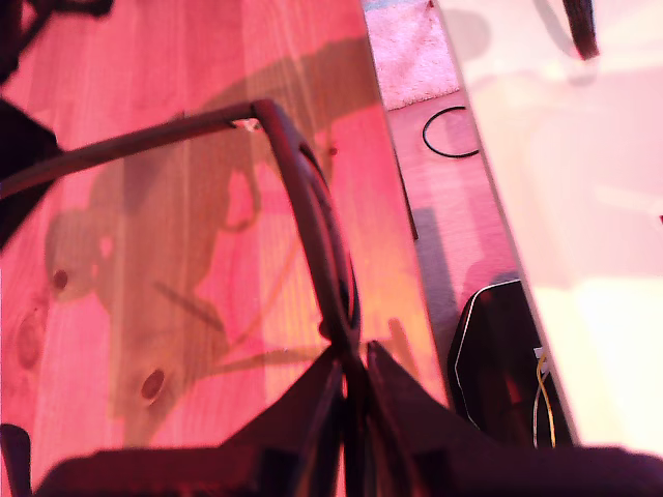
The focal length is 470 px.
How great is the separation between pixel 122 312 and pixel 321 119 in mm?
164

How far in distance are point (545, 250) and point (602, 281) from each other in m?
0.03

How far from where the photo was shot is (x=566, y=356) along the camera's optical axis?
195 mm

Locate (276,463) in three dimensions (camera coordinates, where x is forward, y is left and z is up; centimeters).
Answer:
(6.4, 0.8, -2.8)

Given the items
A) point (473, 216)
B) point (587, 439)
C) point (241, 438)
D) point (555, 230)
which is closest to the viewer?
point (241, 438)

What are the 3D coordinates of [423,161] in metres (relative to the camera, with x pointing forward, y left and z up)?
(1.009, -0.182, 0.201)

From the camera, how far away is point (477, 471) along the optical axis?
5.4 centimetres

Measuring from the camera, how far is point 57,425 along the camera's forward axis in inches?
10.07

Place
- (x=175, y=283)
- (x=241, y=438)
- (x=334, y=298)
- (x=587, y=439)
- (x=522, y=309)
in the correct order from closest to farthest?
1. (x=241, y=438)
2. (x=334, y=298)
3. (x=587, y=439)
4. (x=175, y=283)
5. (x=522, y=309)

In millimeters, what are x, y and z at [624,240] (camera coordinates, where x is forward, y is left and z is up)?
(206, -125, 6)

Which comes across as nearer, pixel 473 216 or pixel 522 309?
pixel 522 309

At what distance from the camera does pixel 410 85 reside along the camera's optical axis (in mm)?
1072

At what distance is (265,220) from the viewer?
271mm

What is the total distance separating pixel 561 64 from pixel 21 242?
1.142ft

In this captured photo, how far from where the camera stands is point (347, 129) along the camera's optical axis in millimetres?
280

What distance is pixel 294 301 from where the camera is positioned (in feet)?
0.81

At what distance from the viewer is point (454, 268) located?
0.91m

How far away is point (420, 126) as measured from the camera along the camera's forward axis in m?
1.04

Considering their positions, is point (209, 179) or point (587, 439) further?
point (209, 179)

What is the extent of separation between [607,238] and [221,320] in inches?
7.59

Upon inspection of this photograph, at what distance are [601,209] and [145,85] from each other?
306 mm

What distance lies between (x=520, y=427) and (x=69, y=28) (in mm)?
771
